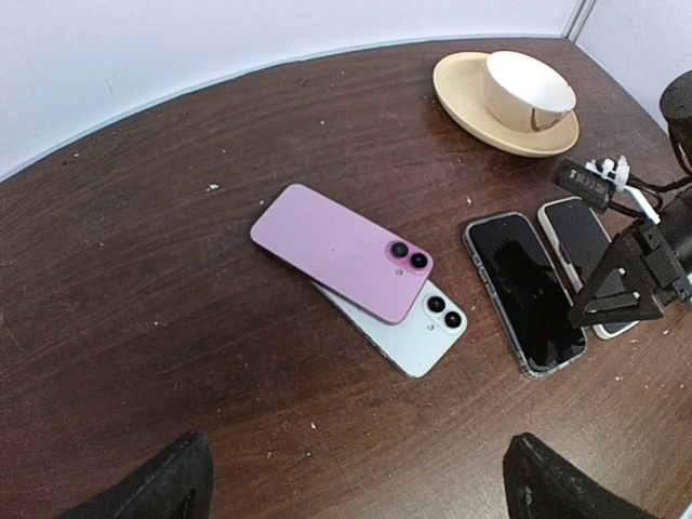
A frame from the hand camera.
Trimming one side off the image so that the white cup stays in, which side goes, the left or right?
Left.
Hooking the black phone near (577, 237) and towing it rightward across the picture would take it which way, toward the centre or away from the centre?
Away from the centre.
